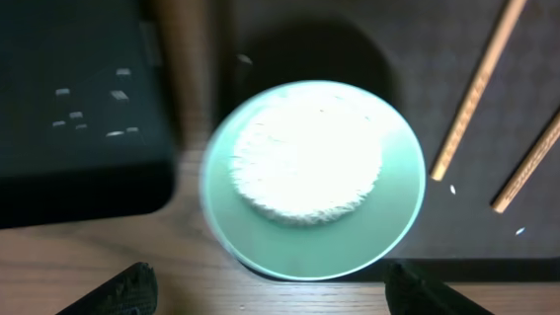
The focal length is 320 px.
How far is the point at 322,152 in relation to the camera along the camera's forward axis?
0.676 ft

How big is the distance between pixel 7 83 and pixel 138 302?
0.607ft

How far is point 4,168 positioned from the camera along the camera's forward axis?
0.692 ft

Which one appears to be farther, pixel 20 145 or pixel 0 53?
pixel 20 145

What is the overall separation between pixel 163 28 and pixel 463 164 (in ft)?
0.688

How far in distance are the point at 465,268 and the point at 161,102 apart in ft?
0.824

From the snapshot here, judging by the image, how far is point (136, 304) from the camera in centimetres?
8.8

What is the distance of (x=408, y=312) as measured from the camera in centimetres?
8.1

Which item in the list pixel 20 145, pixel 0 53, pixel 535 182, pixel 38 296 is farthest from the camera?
pixel 38 296

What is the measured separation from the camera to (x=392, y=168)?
0.649 feet

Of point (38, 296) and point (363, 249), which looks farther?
point (38, 296)

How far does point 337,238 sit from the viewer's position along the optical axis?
0.707 ft

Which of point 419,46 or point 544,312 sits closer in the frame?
point 419,46

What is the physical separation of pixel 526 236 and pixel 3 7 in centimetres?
37.6

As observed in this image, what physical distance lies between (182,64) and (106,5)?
0.168 ft

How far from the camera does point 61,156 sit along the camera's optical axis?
0.685ft

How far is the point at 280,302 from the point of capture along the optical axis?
0.867ft

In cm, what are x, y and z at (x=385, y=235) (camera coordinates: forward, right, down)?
(19.2, 6.3, 4.7)

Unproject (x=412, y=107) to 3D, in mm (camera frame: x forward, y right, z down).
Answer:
(204, 82, -31)

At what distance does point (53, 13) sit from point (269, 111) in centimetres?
13.4

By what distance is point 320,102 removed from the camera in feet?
0.630

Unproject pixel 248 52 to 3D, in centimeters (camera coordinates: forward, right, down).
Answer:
(18.9, -1.9, -6.1)

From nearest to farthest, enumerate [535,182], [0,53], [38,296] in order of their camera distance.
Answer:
1. [0,53]
2. [535,182]
3. [38,296]
